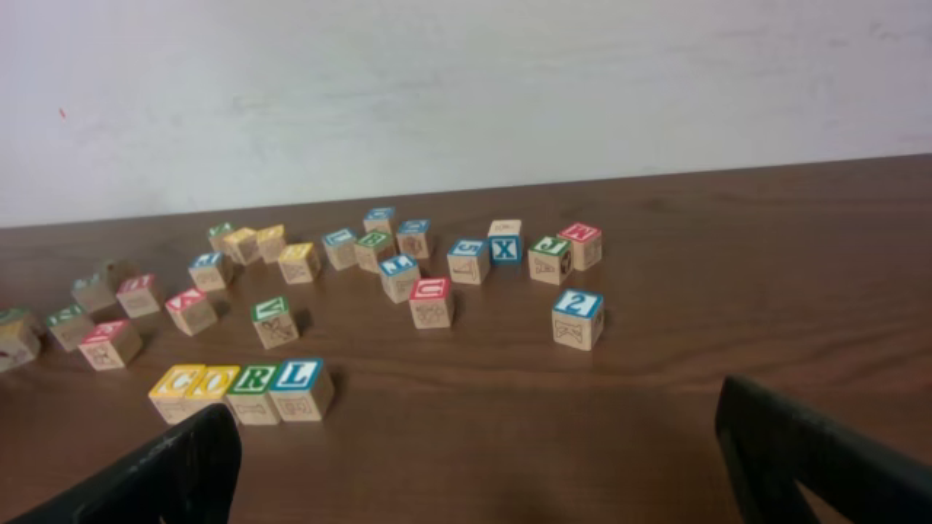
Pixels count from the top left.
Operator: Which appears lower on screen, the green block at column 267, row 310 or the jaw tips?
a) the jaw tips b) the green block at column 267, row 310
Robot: a
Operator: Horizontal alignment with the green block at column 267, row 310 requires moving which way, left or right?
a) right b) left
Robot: b
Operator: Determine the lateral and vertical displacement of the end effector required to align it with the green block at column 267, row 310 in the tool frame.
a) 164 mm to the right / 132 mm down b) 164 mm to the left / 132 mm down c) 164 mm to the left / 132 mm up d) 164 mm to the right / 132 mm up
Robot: b
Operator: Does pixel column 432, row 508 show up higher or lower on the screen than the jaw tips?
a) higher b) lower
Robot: b
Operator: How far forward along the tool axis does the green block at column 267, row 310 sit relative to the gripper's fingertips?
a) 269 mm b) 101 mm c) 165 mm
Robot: a
